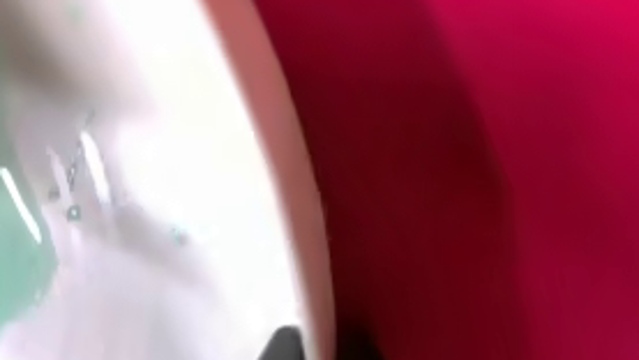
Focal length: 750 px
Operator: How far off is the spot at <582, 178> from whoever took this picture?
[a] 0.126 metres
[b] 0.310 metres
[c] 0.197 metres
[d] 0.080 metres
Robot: [d]
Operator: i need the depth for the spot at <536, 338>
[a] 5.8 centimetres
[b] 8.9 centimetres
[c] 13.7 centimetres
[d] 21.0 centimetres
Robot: [b]
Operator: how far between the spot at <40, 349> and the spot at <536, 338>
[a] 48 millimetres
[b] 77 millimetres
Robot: [b]
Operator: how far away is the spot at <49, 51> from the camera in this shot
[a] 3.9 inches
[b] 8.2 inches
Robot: [a]
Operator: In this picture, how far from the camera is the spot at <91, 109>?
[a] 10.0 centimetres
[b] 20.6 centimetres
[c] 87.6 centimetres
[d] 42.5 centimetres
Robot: [a]
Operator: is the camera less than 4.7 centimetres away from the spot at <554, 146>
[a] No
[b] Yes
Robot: [a]
